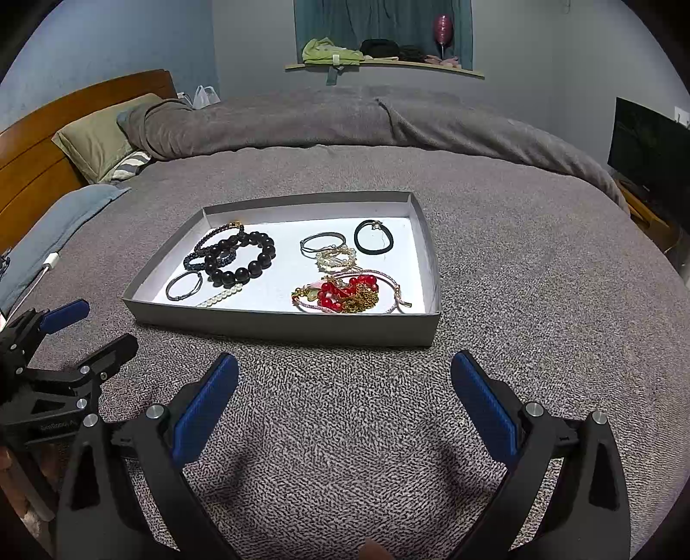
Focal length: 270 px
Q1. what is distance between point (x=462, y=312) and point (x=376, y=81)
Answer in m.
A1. around 2.198 meters

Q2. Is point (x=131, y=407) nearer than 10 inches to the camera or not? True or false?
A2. true

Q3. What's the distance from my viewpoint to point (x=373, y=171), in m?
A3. around 0.465 meters

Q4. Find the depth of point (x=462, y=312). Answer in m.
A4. around 0.201 meters

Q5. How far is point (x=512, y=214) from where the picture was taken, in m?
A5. around 0.326 meters

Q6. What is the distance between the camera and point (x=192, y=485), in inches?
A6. around 4.1 inches

